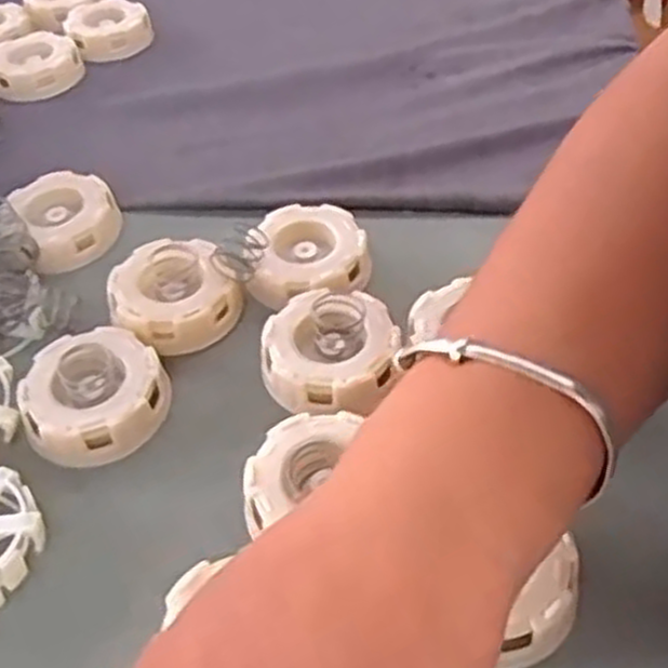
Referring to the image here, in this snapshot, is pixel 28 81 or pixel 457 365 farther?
pixel 28 81

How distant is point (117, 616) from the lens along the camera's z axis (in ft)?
1.024

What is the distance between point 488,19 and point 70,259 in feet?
1.134

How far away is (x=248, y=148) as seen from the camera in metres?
0.506

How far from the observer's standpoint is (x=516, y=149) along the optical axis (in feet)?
1.605

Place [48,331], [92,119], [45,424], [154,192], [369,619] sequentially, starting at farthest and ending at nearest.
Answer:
[92,119] → [154,192] → [48,331] → [45,424] → [369,619]

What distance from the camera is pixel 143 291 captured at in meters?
0.411

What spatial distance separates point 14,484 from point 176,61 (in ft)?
1.146

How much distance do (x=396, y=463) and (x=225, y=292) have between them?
0.646ft

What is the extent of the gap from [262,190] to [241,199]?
1.3 cm

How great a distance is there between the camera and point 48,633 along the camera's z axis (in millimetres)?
311

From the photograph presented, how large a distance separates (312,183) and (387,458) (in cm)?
27.3

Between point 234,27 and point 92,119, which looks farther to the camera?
point 234,27

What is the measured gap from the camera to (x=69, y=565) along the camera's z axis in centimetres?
32.9

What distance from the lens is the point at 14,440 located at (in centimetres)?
37.6

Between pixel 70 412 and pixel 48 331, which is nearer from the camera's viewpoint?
pixel 70 412

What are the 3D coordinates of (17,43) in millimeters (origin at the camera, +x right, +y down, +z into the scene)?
(-215, -198, 562)

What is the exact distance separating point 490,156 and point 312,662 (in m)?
0.355

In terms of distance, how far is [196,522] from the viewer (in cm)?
33.6

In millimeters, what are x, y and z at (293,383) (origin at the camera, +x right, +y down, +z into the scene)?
(-18, 20, 370)

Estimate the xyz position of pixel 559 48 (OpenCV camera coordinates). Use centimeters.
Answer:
(15.1, -19.2, 56.3)

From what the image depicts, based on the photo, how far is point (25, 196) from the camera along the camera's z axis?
1.493 feet

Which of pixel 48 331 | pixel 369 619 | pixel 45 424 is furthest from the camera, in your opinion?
pixel 48 331
